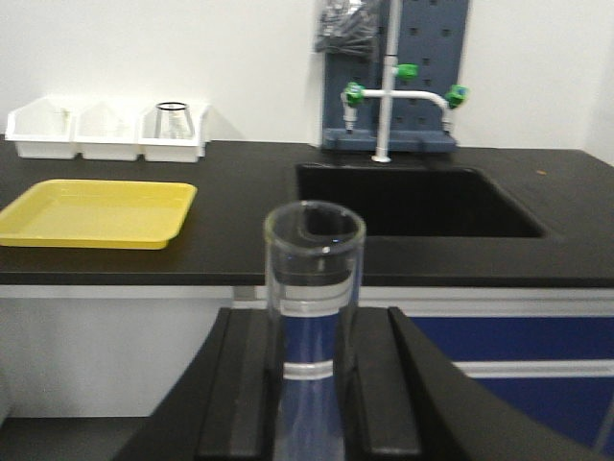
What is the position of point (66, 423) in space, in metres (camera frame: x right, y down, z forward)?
(-0.567, 0.491, 1.122)

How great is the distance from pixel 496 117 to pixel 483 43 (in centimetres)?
23.0

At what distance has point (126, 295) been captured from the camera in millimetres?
789

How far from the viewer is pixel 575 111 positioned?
1.486 metres

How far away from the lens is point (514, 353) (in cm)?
92.6

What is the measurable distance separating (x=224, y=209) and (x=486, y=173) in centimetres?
72.8

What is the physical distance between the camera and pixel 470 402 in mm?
80

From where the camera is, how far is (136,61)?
1.341 meters

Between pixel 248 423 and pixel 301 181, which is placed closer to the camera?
pixel 248 423

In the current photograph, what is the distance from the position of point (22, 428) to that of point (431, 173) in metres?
1.199

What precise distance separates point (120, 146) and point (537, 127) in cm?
123.9

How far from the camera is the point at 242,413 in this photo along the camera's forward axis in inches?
3.35

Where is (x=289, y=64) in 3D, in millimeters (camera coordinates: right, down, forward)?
(-53, -435, 1372)

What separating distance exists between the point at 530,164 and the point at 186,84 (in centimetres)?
101.9

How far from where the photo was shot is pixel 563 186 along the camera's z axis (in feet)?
3.997

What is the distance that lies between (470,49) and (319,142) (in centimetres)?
51.0

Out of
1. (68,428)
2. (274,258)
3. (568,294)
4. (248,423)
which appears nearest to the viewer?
(248,423)

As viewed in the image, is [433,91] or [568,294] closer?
[568,294]

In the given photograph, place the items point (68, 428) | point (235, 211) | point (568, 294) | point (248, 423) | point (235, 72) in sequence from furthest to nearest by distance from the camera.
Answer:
point (235, 72)
point (68, 428)
point (235, 211)
point (568, 294)
point (248, 423)

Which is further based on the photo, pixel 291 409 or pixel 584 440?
pixel 584 440

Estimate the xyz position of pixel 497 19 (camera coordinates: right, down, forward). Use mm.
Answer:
(538, -554, 1353)

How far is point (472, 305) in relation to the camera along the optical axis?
0.870 metres

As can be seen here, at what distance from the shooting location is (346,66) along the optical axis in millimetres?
1356
